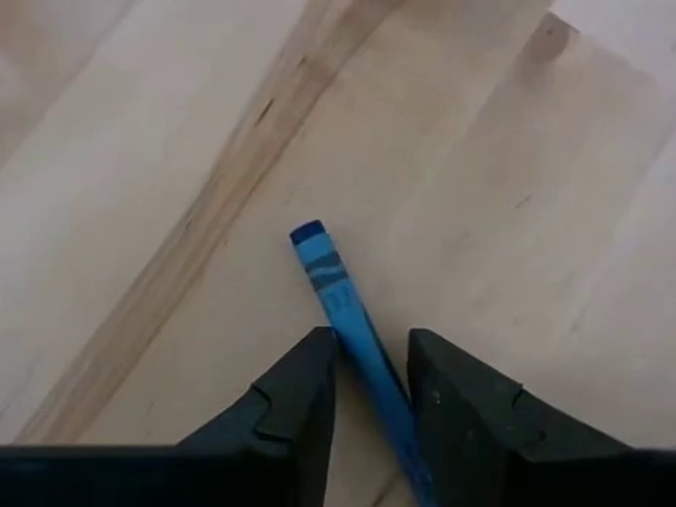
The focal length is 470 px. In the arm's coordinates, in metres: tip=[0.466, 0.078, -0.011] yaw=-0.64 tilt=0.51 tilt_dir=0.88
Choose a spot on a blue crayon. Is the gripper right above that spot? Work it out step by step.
Blue crayon: at (341, 297)
Where the gripper would land: (374, 348)
Error right in the image ≈ -0.008 m
Error up in the image ≈ 0.010 m
Image right, in the arm's axes = (cos(yaw), sin(yaw)) = (cos(-0.64), sin(-0.64)) = (0.802, -0.597)
Image up, in the arm's axes = (-sin(yaw), cos(yaw)) = (0.597, 0.802)
Move = error right × image right + error up × image up = -0.008 × (0.802, -0.597) + 0.010 × (0.597, 0.802) = (0.000, 0.013) m
New position = tip + move = (0.466, 0.078) + (0.000, 0.013) = (0.466, 0.091) m
Distance to move = √(0.000² + 0.013²) = 0.013 m
Lined up (within 0.02 m)? 0.013 < 0.02, so yes
